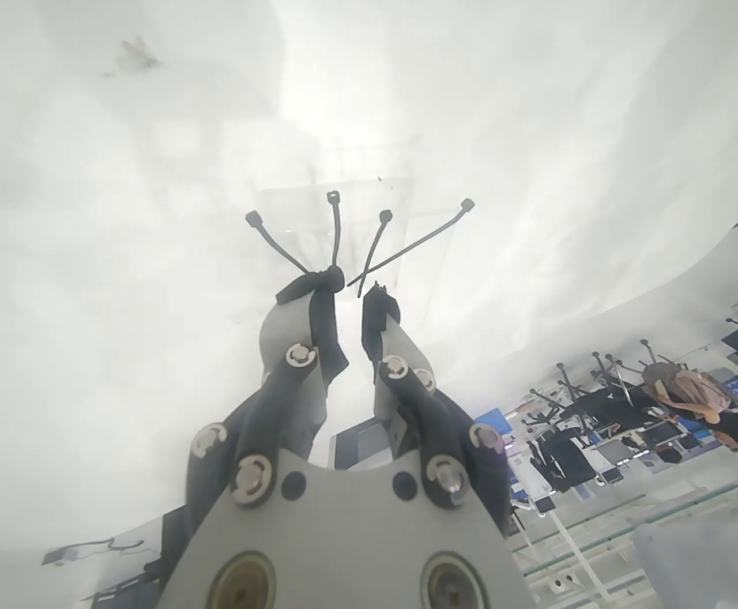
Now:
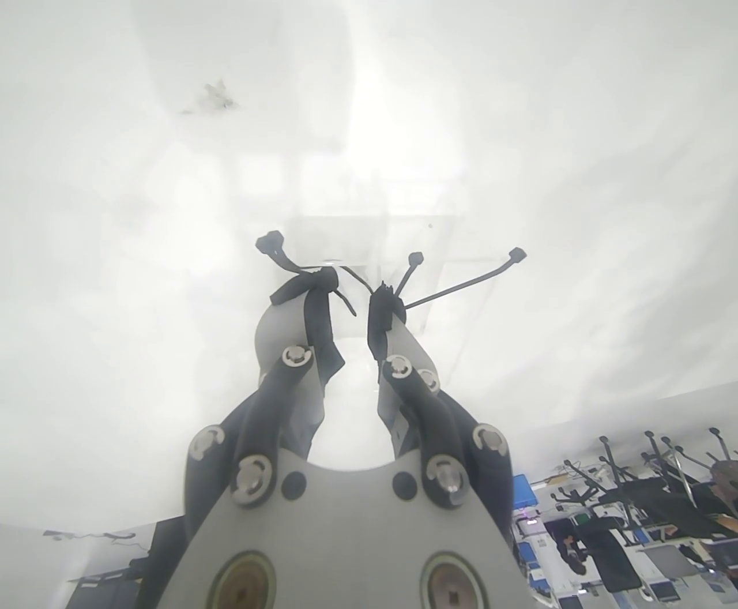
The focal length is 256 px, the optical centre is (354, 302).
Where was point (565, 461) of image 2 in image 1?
[530, 390]
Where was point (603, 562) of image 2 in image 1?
[566, 465]
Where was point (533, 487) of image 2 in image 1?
[506, 417]
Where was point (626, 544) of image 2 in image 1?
[583, 447]
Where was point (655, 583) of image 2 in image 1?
[606, 471]
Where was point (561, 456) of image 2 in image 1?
[527, 386]
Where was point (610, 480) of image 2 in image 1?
[567, 398]
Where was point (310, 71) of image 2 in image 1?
[234, 22]
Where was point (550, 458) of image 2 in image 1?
[518, 390]
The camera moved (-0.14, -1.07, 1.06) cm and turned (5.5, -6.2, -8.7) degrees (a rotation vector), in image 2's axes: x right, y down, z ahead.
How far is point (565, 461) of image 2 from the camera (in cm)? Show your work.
Match in image 1: (530, 390)
Lens distortion: small
Without the rotation = (530, 390) rotated by (-5.5, 6.2, 8.7) degrees = (564, 459)
Shift in y = 459 - 461 = -2 px, too small to triangulate
Estimated depth: about 268.9 cm
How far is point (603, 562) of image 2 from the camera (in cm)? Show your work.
Match in image 1: (566, 465)
Lens distortion: small
Without the rotation = (566, 465) rotated by (-5.5, 6.2, 8.7) degrees = (603, 561)
Shift in y = 561 - 562 = -1 px, too small to triangulate
Estimated depth: about 294.8 cm
